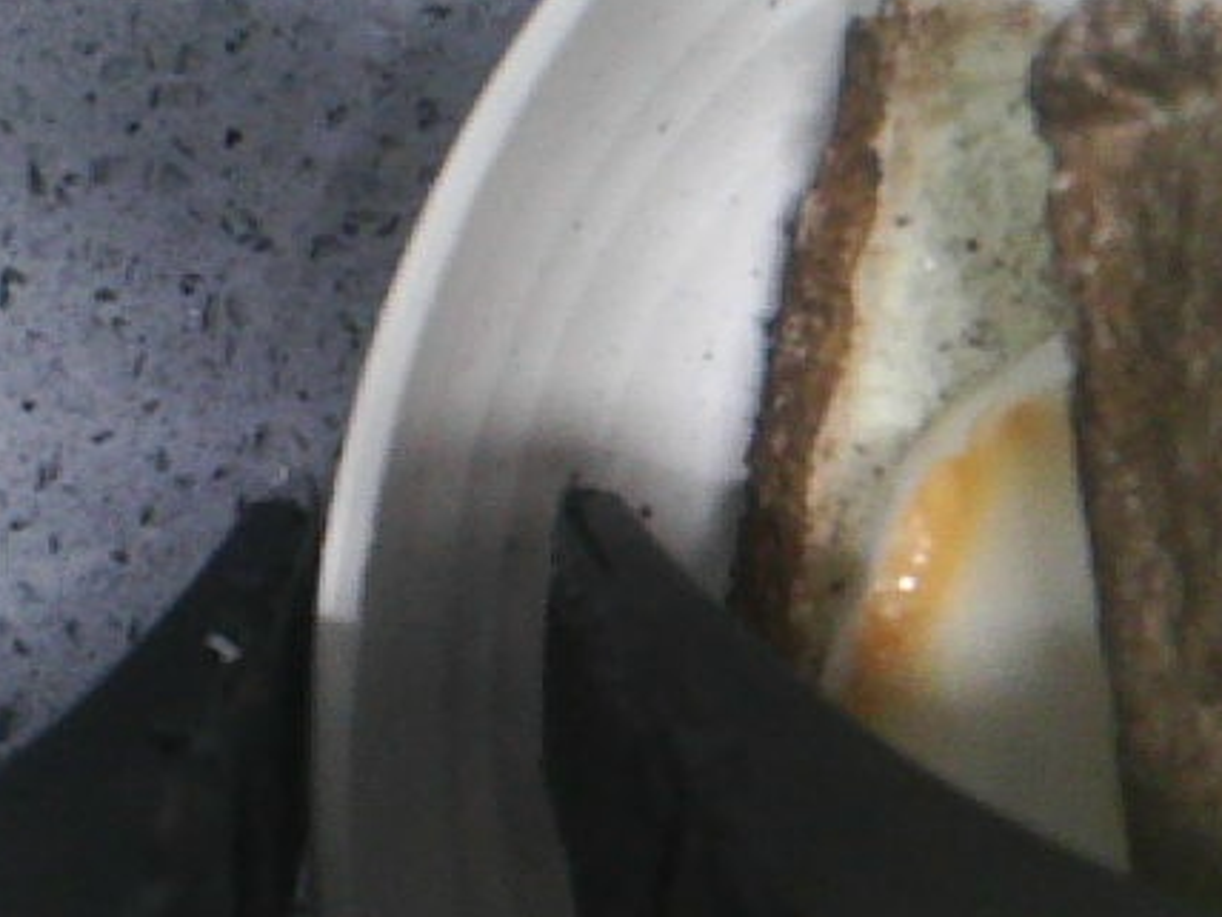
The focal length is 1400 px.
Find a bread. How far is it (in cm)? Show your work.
Location: (920, 289)
Opposite edges: (784, 302), (1022, 353)
Span in the image = √((1022 − 784)² + (353 − 302)²) = 243 px
Physical span ≈ 2.1 cm
Distance = focal length × physical span ÷ span in the image = 1400 × 2.1 ÷ 243 = 12.1 cm
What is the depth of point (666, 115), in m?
0.126
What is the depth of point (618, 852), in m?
0.090
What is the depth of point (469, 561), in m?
0.118
